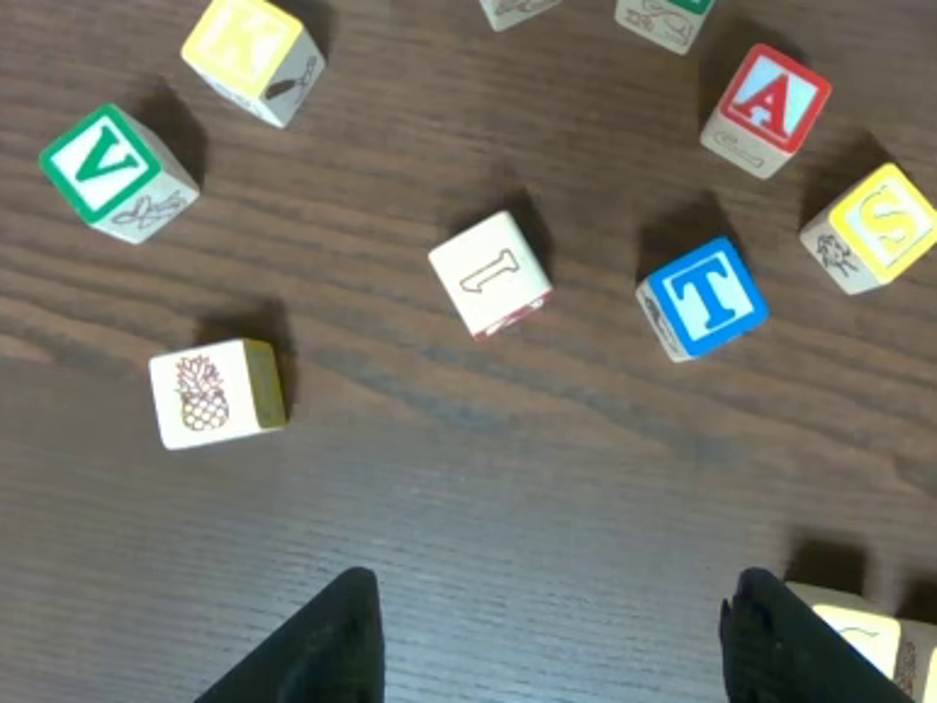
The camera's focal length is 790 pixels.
depth to the yellow block at (242, 40) (millimeters) ... 257
the yellow block at (242, 40) to the pineapple block at (215, 380) dist (millimeters) ... 111
grip width for the yellow block at (242, 40) (millimeters) ... 29
camera-to-pineapple block at (215, 380) distance (millimeters) ... 247
